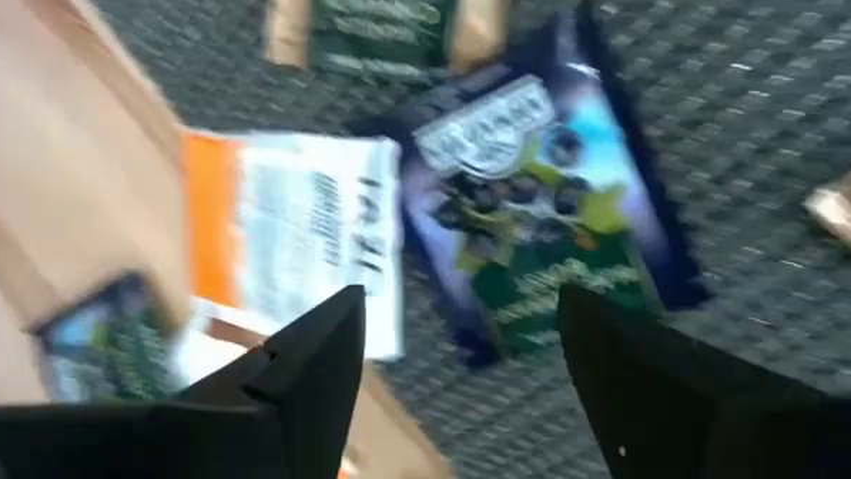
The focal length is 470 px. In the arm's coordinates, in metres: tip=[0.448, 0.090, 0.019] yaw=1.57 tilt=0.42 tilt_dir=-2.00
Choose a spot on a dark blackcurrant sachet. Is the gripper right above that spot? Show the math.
Dark blackcurrant sachet: pixel (536, 207)
Spot straight below the gripper: (491, 277)
Error right in the image ≈ 0.011 m
Error up in the image ≈ 0.020 m
Image right, in the arm's axes = (cos(yaw), sin(yaw)) = (cos(1.57), sin(1.57)) = (0.001, 1.000)
Image up, in the arm's axes = (-sin(yaw), cos(yaw)) = (-1.000, 0.001)
Move = error right · image right + error up · image up = 0.011 · (0.001, 1.000) + 0.020 · (-1.000, 0.001) = (-0.020, 0.011) m
Goal = tip + move = (0.448, 0.090) + (-0.020, 0.011) = (0.428, 0.101) m
Distance to move = √((-0.020)² + 0.011²) = 0.023 m
Lined up (within 0.02 m)? 0.023 ≥ 0.02, so no
